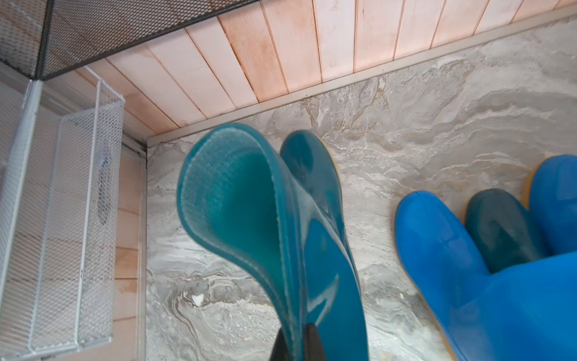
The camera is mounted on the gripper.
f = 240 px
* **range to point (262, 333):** 35.4 cm
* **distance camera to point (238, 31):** 38.0 cm
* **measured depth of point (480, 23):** 43.2 cm
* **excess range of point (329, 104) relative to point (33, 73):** 20.6 cm
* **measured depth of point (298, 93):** 47.8 cm
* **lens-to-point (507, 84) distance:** 38.6 cm
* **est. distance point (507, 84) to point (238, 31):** 43.2 cm
